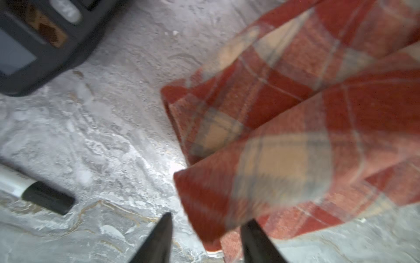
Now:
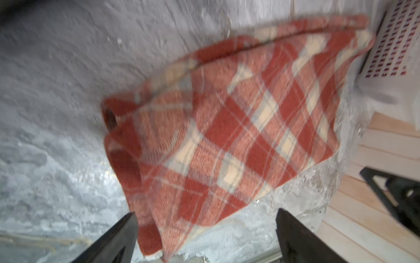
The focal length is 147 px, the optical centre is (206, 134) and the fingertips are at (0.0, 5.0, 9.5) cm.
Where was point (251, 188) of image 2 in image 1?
[352, 201]
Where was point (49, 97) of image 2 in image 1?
[128, 95]
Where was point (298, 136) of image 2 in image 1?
out of view
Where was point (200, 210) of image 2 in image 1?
[268, 217]
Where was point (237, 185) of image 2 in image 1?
[326, 194]
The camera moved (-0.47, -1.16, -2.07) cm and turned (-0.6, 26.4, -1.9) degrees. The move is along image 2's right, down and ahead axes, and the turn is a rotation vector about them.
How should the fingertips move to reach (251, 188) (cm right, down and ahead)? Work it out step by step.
In image 1: (352, 201)
Lens distortion: small
Without the rotation = (352, 201) rotated by (0.6, -26.4, 1.9) degrees = (253, 185)
Shift in y = 185 - 188 = -3 px, too small to triangulate
Depth ≈ 21.9 cm
Right of the camera ≈ 6.7 cm
Down from the camera ≈ 7.6 cm
Offset = (right, down, depth) - fingertips = (6.7, 7.6, 21.9) - (0.0, 5.0, 9.5) = (6.7, 2.6, 12.4) cm
Between the fingers? no
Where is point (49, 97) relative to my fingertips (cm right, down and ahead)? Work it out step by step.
In image 1: (128, 95)
Lens distortion: small
Without the rotation = (128, 95) rotated by (0.6, -26.4, 1.9) degrees = (3, 67)
Shift in x = 3 - 49 = -46 px
Pixels from centre = 3 - 206 = -203 px
Depth = (focal length × move right - pixels from centre × move ahead) / shift = (147 × (-0.47) - (-203) × (-2.07)) / (-46) = (-69.09 - 420.21) / (-46) = -489.3 / (-46) = 10.6 cm
Right of the camera ≈ -11.3 cm
Down from the camera ≈ -2.5 cm
Offset = (right, down, depth) - fingertips = (-11.3, -2.5, 10.6) - (0.0, 5.0, 9.5) = (-11.3, -7.5, 1.1) cm
Between the fingers? no
